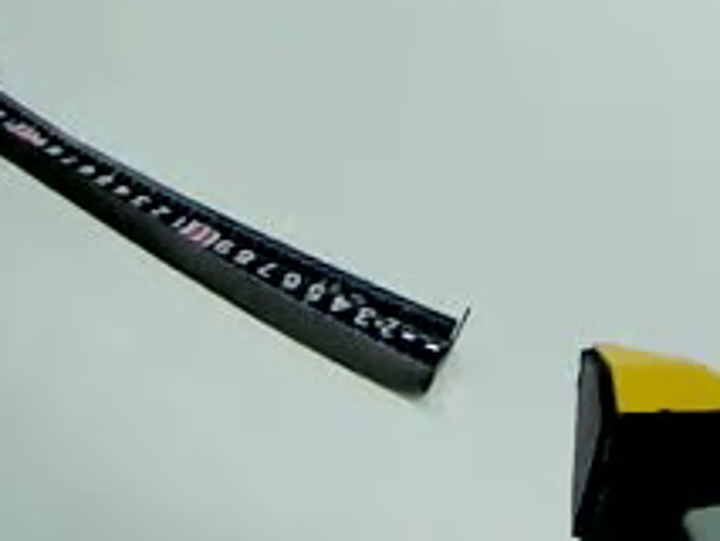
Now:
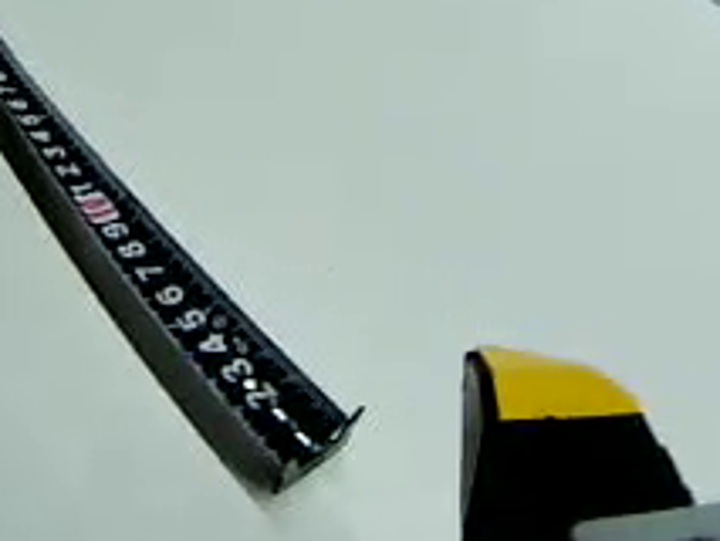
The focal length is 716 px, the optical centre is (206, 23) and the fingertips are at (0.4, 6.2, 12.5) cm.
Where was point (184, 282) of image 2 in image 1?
[296, 268]
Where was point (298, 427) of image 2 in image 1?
[426, 339]
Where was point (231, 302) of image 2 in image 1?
[339, 270]
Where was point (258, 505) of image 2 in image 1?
[418, 404]
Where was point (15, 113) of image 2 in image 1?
[87, 178]
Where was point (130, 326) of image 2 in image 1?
[266, 313]
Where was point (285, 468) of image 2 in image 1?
[433, 370]
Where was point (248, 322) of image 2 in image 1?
[357, 280]
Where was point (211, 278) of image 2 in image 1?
[317, 259]
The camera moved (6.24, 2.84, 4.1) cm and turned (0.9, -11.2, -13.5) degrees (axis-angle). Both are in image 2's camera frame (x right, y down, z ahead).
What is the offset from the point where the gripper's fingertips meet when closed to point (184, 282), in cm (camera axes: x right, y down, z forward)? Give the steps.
In image 1: (296, 268)
Lens distortion: small
Corrected for the turn = (296, 268) rotated by (-0.9, 11.2, 13.5) degrees = (378, 322)
Parallax in x = 378 - 184 = 194 px
Pixels from centre = 378 - 206 = 172 px
Depth = (focal length * move right - pixels from centre * move ahead) / parallax = (716 * 6.24 - 172 * 4.1) / 194 = (4467.84 - 705.2) / 194 = 3762.64 / 194 = 19.4 cm
Right of the camera: about -0.6 cm
Down from the camera: about 7.3 cm
From the fingertips = (right, down, depth) - fingertips = (-0.6, 7.3, 19.4) - (0.4, 6.2, 12.5) = (-1.0, 1.1, 6.9) cm
Between the fingers? no
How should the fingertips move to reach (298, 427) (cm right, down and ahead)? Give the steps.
In image 1: (426, 339)
Lens distortion: large, but it mostly cancels out here
Corrected for the turn = (426, 339) rotated by (-0.9, 11.2, 13.5) degrees = (501, 440)
Parallax in x = 501 - 298 = 203 px
Pixels from centre = 501 - 206 = 295 px
Depth = (focal length * move right - pixels from centre * move ahead) / parallax = (716 * 6.24 - 295 * 4.1) / 203 = (4467.84 - 1209.5) / 203 = 3258.34 / 203 = 16.1 cm
Right of the camera: about 2.3 cm
Down from the camera: about 10.3 cm
From the fingertips = (right, down, depth) - fingertips = (2.3, 10.3, 16.1) - (0.4, 6.2, 12.5) = (1.9, 4.1, 3.6) cm
Between the fingers? no
